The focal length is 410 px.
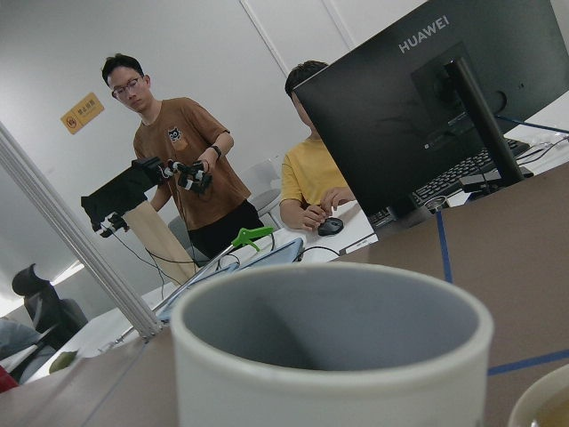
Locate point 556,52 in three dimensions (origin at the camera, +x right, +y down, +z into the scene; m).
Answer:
(0.561, -0.331, 0.849)

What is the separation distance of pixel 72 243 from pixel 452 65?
3.130ft

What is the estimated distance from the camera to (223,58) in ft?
8.789

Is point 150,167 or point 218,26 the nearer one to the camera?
point 150,167

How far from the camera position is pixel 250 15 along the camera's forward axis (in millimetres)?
2538

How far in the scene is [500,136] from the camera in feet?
2.520

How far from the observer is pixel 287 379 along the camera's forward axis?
0.275 ft

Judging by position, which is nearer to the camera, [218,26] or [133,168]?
[133,168]

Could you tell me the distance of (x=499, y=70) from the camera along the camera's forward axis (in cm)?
83.6

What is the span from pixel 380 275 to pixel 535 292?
0.439 meters

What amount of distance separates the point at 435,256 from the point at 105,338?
1.581 metres

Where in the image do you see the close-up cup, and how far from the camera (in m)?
(328, 347), 0.154 m

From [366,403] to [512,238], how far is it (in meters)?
0.601

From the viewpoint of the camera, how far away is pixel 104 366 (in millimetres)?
1142

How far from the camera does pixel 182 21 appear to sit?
2.635 metres

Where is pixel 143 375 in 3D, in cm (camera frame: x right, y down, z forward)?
(-32.1, 37.0, 93.0)

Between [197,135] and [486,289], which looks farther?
[197,135]

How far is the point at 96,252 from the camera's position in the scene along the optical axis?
40.84 inches
